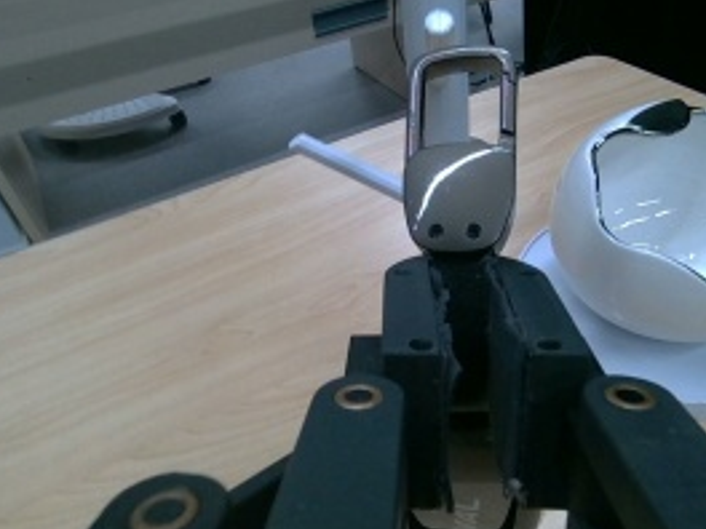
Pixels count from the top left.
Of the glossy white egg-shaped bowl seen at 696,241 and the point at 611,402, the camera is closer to the point at 611,402.
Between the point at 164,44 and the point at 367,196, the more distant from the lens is the point at 164,44.
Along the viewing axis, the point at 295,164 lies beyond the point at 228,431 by twenty-one centimetres.
